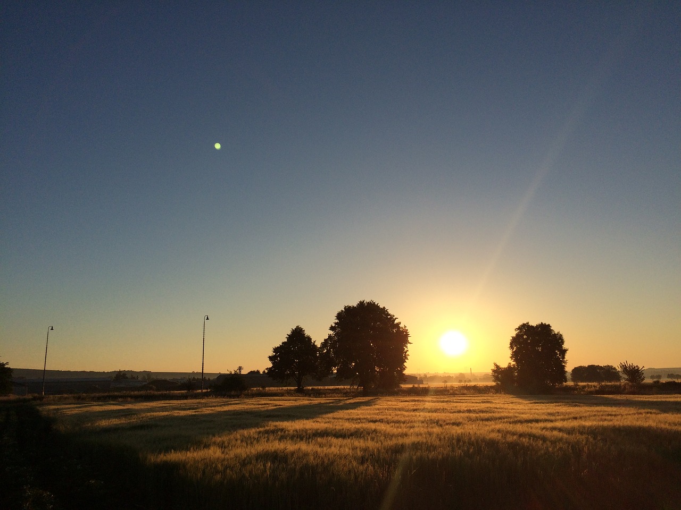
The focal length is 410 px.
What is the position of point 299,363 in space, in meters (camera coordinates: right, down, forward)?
(-7.16, 19.14, 72.81)

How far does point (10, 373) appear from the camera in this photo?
70.3m

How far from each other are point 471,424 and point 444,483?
10.1 meters

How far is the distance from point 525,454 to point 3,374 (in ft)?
278

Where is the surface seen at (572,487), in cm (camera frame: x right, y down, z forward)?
(478, 480, 854)

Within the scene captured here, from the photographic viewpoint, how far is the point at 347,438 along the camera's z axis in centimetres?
1370

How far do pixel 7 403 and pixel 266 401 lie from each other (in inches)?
1365

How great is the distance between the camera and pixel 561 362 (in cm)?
7000

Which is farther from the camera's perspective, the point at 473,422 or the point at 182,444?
the point at 473,422

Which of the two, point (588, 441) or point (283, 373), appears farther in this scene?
point (283, 373)

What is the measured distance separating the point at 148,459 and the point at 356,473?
5.16 meters

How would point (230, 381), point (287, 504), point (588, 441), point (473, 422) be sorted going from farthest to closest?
point (230, 381)
point (473, 422)
point (588, 441)
point (287, 504)

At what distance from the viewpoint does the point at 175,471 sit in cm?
898

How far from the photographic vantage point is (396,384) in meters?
67.4

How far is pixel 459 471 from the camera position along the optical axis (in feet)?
28.0

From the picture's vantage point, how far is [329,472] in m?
8.39

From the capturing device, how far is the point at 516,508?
7633 millimetres

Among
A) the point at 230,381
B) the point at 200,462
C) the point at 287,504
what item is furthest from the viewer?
the point at 230,381

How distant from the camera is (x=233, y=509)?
24.9 feet

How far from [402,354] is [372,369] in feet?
18.7

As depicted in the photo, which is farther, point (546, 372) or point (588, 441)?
point (546, 372)

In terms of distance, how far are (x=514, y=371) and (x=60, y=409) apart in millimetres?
66855

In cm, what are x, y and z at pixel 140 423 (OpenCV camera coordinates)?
(-908, 766, 1877)
